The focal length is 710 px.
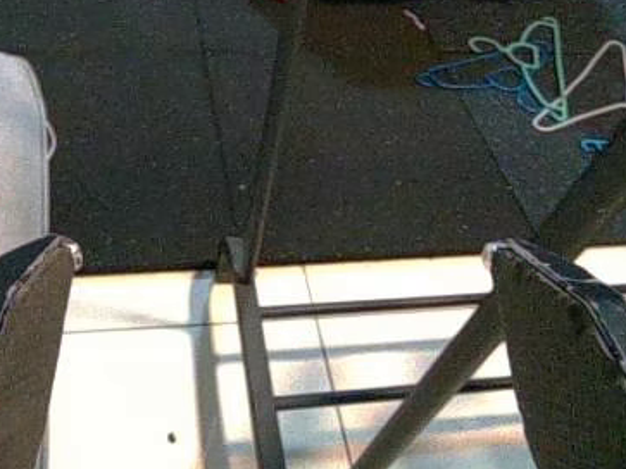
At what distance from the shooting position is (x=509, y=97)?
1334 mm

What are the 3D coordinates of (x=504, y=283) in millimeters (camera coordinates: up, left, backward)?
(-7, -29, -111)

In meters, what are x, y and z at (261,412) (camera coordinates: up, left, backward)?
(-0.174, 0.053, -0.708)

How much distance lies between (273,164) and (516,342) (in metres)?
0.572

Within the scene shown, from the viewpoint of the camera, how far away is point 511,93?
134.2cm

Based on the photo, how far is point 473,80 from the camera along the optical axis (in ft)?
4.422

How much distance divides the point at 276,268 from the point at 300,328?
0.338 ft

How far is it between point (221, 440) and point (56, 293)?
0.764 meters

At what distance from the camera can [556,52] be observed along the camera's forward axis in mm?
1457

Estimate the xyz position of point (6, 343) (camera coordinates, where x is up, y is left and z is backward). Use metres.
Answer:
(-0.013, 0.036, -0.080)

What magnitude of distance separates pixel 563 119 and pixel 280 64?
879 millimetres

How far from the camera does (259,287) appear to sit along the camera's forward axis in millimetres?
975

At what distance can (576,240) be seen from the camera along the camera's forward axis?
295 millimetres

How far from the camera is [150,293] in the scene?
3.037 ft

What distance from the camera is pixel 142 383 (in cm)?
84.8

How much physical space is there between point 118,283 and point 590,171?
746 millimetres

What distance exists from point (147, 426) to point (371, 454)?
418mm

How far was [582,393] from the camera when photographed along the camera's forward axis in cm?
8.9
